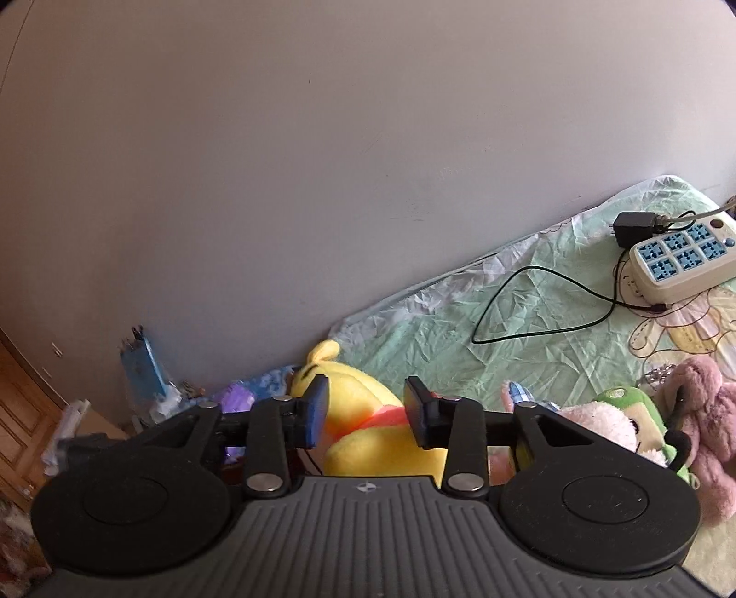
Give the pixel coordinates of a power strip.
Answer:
(686,258)

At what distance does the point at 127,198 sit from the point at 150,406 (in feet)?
2.148

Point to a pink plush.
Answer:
(709, 423)

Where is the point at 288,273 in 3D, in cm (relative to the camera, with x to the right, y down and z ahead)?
(-16.3, -5.2, 69.1)

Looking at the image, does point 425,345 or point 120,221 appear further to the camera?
point 120,221

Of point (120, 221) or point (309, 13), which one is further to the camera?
point (120, 221)

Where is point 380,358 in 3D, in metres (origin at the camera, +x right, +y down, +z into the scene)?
(0.020, 0.098, 0.562)

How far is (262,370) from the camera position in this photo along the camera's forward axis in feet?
2.930

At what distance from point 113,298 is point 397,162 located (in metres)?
0.910

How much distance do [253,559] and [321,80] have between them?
22.46 inches

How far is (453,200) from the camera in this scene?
0.551 metres

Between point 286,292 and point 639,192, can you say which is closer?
point 639,192

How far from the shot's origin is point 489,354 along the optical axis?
1.415 ft

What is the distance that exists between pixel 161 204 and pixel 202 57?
333 mm

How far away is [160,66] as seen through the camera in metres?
0.444

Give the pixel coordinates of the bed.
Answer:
[529, 313]

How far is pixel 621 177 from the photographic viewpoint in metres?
0.459

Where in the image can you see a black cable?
[543, 295]

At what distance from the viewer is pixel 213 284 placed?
0.741 m

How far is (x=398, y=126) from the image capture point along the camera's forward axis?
491 mm

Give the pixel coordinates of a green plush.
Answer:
[630,410]

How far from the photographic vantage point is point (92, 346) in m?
1.043
